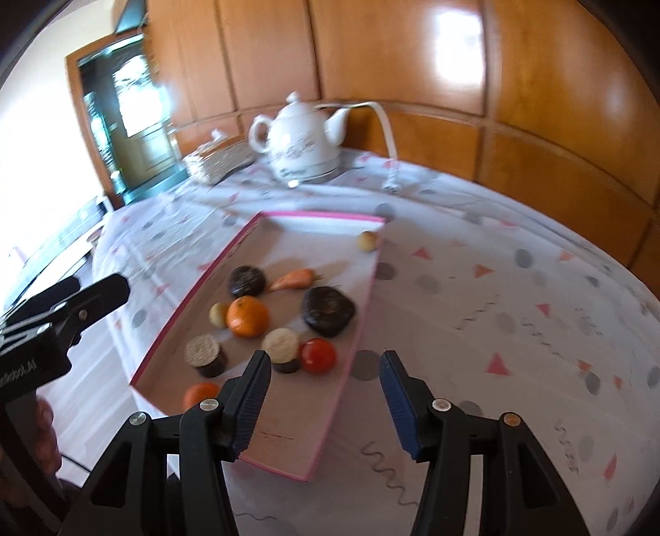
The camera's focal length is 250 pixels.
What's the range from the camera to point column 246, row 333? 226mm
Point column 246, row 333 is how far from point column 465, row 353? 209mm
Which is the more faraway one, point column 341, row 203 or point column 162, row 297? point column 341, row 203
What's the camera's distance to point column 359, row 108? 450mm
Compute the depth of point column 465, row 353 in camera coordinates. 211mm
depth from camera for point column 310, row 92 492mm
